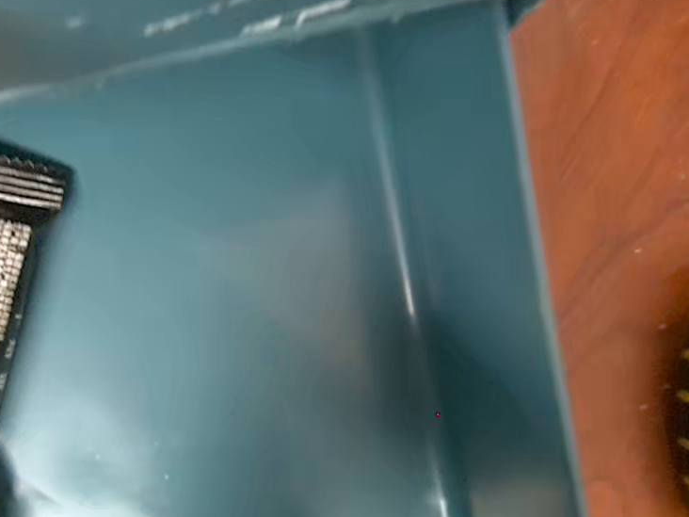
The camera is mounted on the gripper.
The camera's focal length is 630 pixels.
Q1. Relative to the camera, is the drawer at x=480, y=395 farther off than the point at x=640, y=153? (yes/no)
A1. No

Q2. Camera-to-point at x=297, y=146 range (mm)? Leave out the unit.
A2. 171

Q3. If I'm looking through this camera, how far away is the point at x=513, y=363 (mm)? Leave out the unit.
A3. 127

